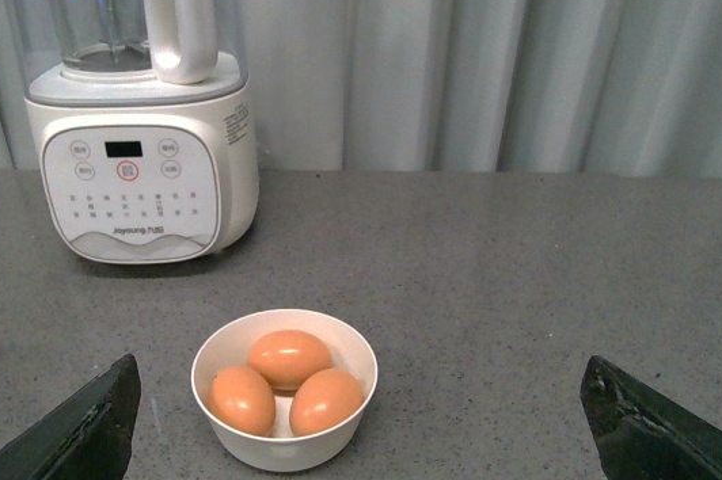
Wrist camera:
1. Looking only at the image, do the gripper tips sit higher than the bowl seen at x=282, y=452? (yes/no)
yes
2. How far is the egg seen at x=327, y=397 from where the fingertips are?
24 cm
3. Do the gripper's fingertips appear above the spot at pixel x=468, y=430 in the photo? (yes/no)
yes
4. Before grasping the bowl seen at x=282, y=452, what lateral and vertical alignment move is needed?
2 cm left, 19 cm down
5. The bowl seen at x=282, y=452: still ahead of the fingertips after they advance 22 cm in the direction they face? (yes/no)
no
